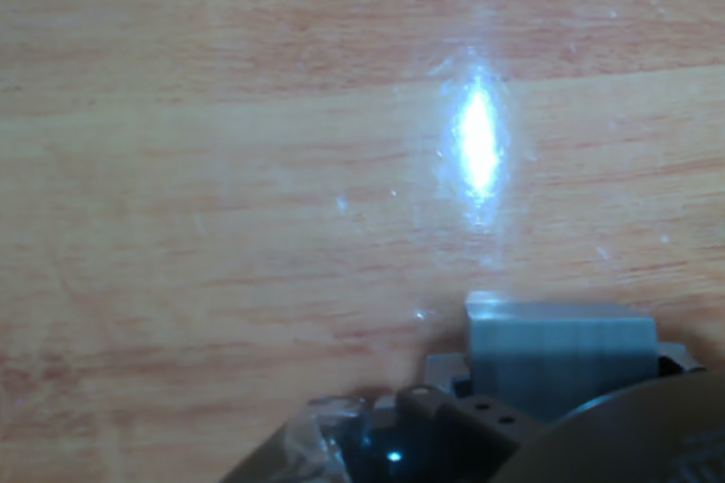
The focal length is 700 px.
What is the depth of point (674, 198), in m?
0.23
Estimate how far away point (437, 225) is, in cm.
23.7
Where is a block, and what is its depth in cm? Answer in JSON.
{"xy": [558, 349], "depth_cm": 18.0}
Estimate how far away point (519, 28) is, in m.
0.24
